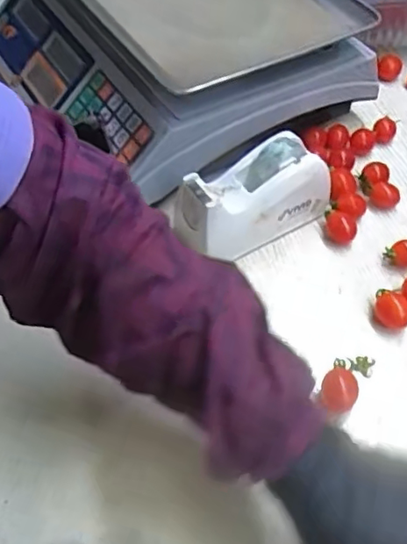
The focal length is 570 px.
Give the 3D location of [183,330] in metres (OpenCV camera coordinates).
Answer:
(-0.010, 0.031, 0.303)

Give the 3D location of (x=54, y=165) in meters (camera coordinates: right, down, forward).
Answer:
(-0.075, -0.055, 0.303)

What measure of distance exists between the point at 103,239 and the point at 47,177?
0.135 feet

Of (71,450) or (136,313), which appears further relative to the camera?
(71,450)

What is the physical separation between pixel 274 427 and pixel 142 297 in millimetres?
96

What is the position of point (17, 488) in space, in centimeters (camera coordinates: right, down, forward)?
(-12.5, 14.7, 40.4)

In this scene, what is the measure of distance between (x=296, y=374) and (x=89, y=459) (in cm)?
18.2

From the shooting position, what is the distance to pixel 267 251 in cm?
53.3

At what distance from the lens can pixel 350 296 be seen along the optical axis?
49.4 cm

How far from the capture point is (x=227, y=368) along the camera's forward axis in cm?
29.7

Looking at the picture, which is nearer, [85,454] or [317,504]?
[317,504]

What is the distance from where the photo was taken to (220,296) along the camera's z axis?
1.027 ft

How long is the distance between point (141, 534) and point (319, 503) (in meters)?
0.156

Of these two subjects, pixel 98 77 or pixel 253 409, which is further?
pixel 98 77

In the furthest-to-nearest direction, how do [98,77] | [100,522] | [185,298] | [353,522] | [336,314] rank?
[98,77], [336,314], [100,522], [185,298], [353,522]

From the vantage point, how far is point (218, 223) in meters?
0.490

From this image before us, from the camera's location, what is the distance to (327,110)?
1.933 ft

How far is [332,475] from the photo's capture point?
10.92 inches

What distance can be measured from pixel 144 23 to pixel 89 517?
1.507 ft

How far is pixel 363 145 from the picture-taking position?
60.4 centimetres

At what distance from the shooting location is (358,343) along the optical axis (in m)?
0.459

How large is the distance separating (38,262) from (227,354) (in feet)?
0.356

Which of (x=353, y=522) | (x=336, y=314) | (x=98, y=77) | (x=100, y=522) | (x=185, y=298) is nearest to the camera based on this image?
(x=353, y=522)
